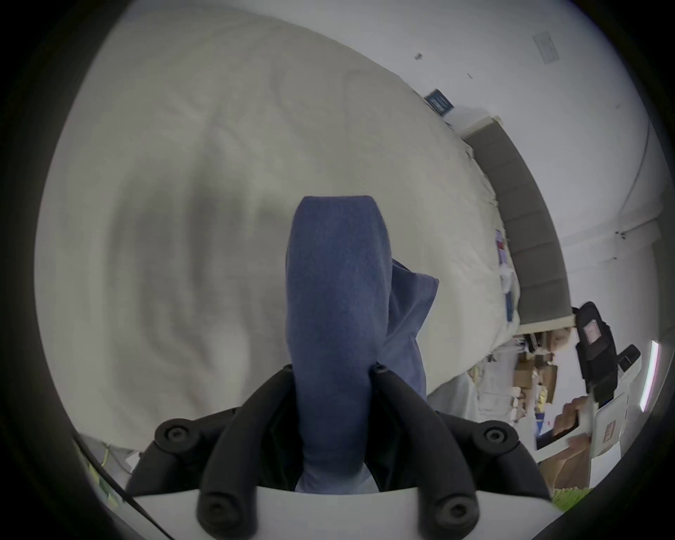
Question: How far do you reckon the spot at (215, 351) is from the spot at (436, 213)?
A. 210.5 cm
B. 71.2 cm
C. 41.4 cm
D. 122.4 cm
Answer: C

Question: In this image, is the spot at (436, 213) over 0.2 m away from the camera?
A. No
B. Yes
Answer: B

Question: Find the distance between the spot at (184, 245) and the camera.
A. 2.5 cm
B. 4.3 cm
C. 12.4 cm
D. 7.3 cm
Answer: C

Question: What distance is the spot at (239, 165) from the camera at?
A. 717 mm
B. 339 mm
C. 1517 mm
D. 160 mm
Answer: D

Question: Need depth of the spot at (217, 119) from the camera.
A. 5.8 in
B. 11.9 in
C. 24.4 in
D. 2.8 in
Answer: A

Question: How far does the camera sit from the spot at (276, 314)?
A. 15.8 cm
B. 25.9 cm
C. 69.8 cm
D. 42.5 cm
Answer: A

